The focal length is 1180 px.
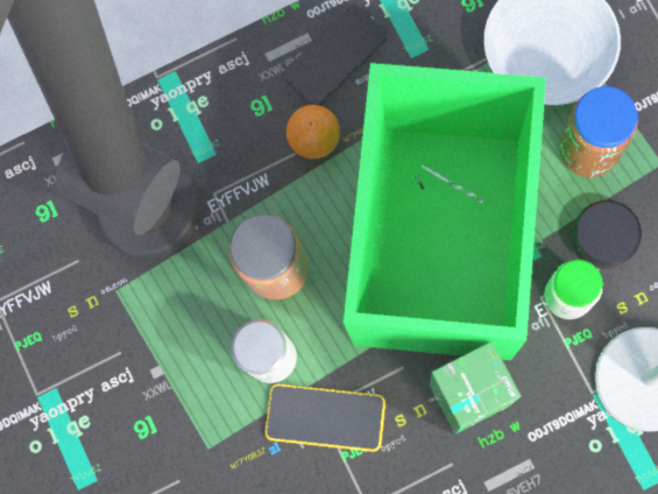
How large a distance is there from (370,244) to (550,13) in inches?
15.97

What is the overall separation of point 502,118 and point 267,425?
19.07 inches

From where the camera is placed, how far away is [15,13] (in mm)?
990

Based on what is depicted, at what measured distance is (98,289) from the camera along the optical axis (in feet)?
5.090

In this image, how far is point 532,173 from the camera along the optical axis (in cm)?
131.4

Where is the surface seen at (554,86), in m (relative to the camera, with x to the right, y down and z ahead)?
(0.298, -0.211, 1.552)

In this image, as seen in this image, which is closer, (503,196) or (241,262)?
(241,262)

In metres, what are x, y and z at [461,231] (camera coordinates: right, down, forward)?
(0.172, -0.020, 1.527)

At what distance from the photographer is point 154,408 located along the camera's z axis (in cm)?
151.6

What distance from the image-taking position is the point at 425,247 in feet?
5.009

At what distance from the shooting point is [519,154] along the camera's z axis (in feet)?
4.881

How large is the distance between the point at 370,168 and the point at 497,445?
40.1 centimetres

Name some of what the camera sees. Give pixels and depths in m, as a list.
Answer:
- phone (325, 417): 1.489 m
- can (263, 351): 1.396 m
- jar (573, 289): 1.404 m

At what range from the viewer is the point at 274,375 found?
1.436 meters

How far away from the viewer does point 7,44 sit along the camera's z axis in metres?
2.475

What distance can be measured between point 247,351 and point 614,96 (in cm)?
53.1
